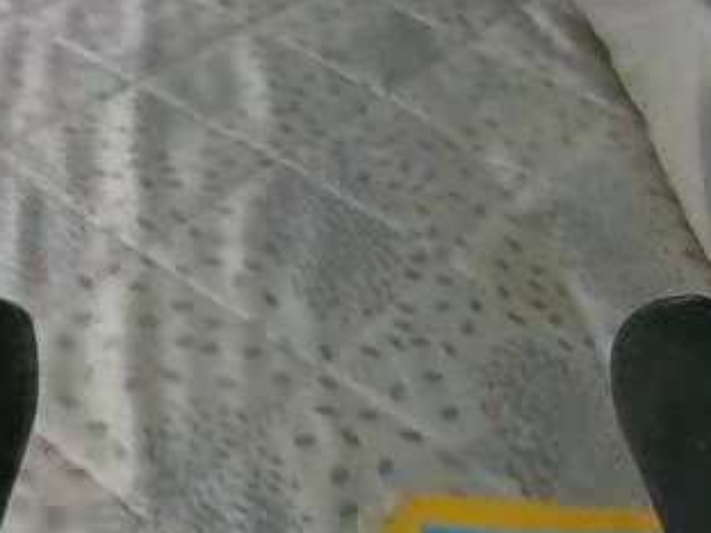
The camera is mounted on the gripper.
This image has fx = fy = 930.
From the lens, pixel [630, 349] is about 0.101 meters away.
The distance between the lens and pixel [664, 39] is 0.496 meters.
The real-world distance between pixel [541, 479] and pixel [630, 349] is approximately 0.277 meters.
Comparing pixel [390, 481] and pixel [229, 167], the smaller distance from the camera belongs to pixel [390, 481].
Of pixel [561, 51] and pixel [80, 397], the camera is closer to pixel [80, 397].
From where the picture was taken, pixel [541, 479] is about 0.364 meters away.
The distance from pixel [80, 397] to pixel [561, 51] is 0.394 meters.
